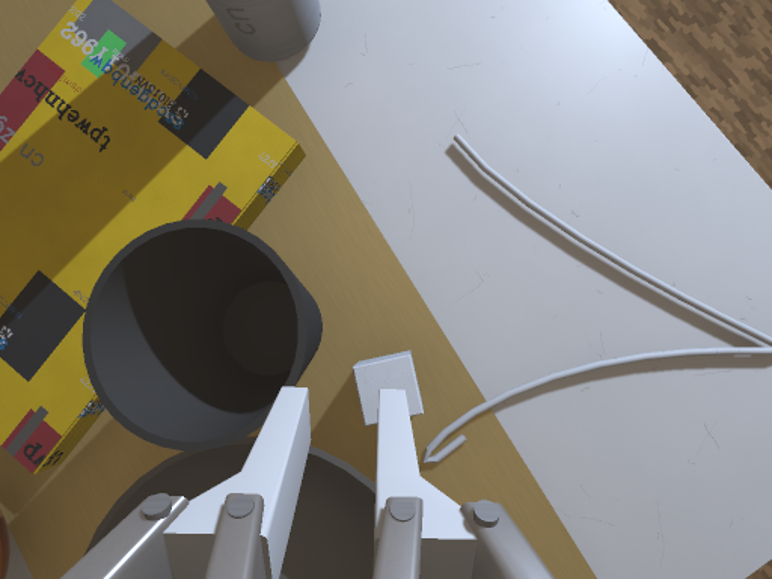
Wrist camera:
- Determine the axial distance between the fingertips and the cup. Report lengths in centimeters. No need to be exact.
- roughly 8 centimeters
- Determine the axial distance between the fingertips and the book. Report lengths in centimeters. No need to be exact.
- roughly 13 centimeters
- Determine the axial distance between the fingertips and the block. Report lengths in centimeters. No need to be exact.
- roughly 7 centimeters
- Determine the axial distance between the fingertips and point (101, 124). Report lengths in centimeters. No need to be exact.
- roughly 14 centimeters
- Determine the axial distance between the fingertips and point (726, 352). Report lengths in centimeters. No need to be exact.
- roughly 9 centimeters
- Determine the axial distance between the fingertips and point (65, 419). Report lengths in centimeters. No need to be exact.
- roughly 8 centimeters
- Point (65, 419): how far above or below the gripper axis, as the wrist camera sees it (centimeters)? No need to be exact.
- 7 centimeters down
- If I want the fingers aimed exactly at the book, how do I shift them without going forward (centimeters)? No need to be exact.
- 14 centimeters left and 4 centimeters up
